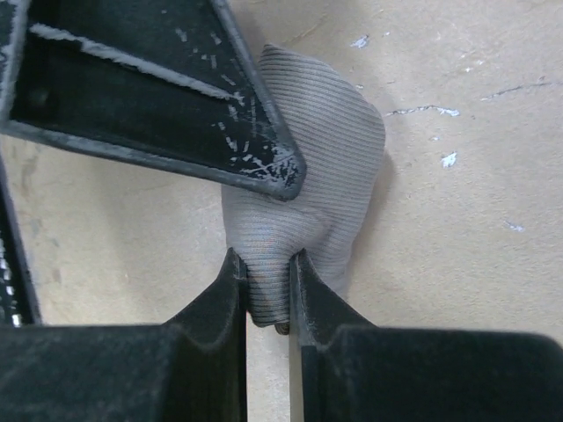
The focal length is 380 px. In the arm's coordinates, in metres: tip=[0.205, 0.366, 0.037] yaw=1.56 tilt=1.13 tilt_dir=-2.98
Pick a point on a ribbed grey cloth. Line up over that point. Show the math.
Ribbed grey cloth: pixel (336, 125)
Spot straight below the gripper: (270, 256)
Offset right in the image ≈ 0.031 m
Offset up in the image ≈ 0.044 m
Image right, in the arm's axes = (cos(yaw), sin(yaw)) = (cos(1.56), sin(1.56)) = (0.011, 1.000)
Image up, in the arm's axes = (-sin(yaw), cos(yaw)) = (-1.000, 0.011)
Move = offset right · image right + offset up · image up = 0.031 · (0.011, 1.000) + 0.044 · (-1.000, 0.011) = (-0.044, 0.031) m
New position = tip + move = (0.205, 0.366) + (-0.044, 0.031) = (0.161, 0.397) m
Length of the move = √((-0.044)² + 0.031²) = 0.054 m
Lined up before the move (within 0.02 m)? 0.054 ≥ 0.02, so no
